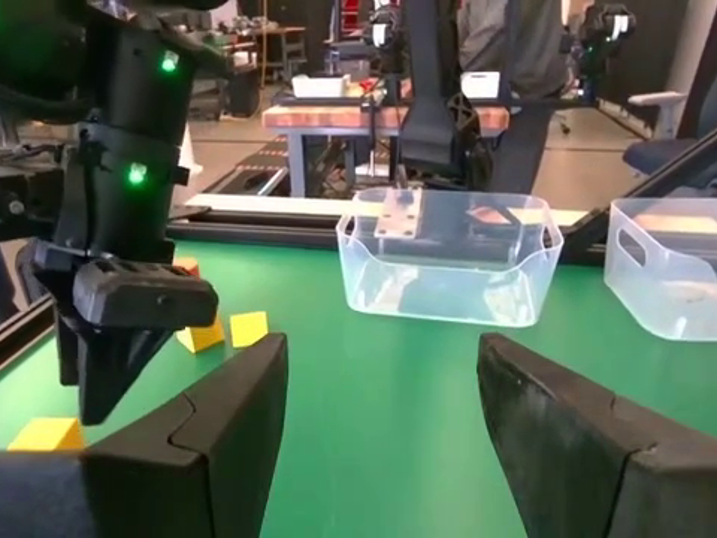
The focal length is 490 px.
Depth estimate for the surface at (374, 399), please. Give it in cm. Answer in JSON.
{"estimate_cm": 35.4}

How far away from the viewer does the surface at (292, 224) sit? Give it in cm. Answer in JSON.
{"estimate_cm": 63.4}

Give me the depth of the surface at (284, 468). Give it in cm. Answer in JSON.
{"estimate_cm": 29.9}

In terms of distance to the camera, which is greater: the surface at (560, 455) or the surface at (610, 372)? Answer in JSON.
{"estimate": "surface at (610, 372)"}

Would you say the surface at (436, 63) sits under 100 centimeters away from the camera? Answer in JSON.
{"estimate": true}

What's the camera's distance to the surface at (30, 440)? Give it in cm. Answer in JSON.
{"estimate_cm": 27.9}

